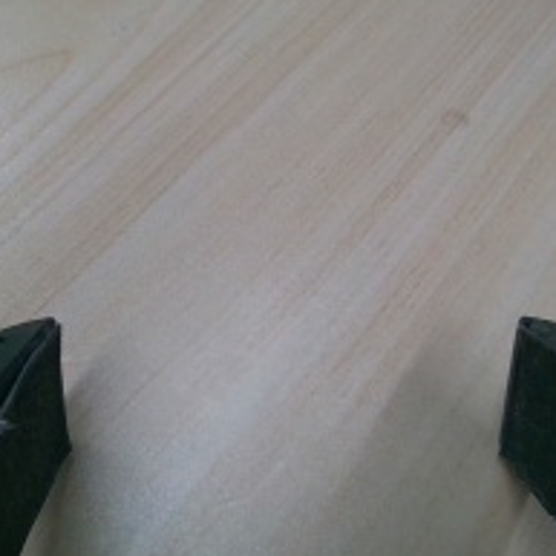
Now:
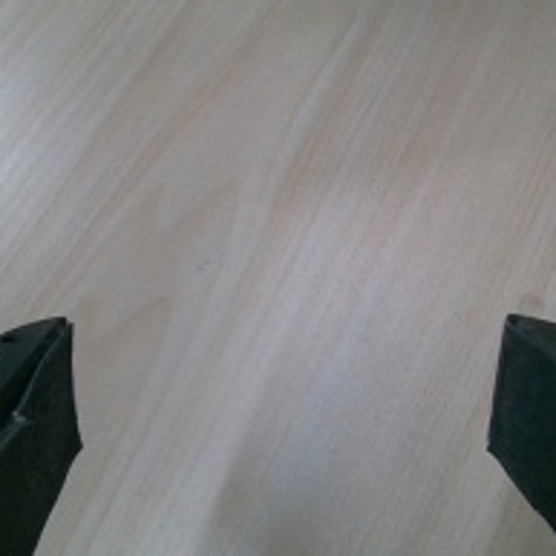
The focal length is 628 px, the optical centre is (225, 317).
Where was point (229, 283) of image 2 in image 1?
[142, 52]
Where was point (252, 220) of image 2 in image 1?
[182, 7]
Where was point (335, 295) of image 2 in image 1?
[255, 80]
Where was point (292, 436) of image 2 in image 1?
[177, 191]
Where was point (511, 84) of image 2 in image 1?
out of view
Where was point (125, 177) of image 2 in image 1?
out of view
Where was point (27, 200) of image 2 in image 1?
out of view
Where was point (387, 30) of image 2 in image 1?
out of view
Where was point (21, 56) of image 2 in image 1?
out of view
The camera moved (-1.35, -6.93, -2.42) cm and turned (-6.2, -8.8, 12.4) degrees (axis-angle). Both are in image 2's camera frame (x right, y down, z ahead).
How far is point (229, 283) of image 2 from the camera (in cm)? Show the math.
In image 1: (142, 52)
Lens distortion: small
With the camera's turn undone = (142, 52) rotated by (6.2, 8.8, -12.4) degrees = (172, -12)
Parallax in y = -12 − 283 = -295 px
Pixels from centre = -12 − 317 = -329 px
Depth = (focal length × move down − pixels from centre × move ahead) ÷ parallax = (628 × (-6.93) − (-329) × (-2.42)) ÷ (-295) = (-4352.04 − 796.18) ÷ (-295) = -5148.22 ÷ (-295) = 17.5 cm
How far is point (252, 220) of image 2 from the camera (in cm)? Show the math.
In image 1: (182, 7)
Lens distortion: small
With the camera's turn undone = (182, 7) rotated by (6.2, 8.8, -12.4) degrees = (201, -72)
Parallax in y = -72 − 220 = -292 px
Pixels from centre = -72 − 317 = -389 px
Depth = (focal length × move down − pixels from centre × move ahead) ÷ parallax = (628 × (-6.93) − (-389) × (-2.42)) ÷ (-292) = (-4352.04 − 941.38) ÷ (-292) = -5293.42 ÷ (-292) = 18.1 cm
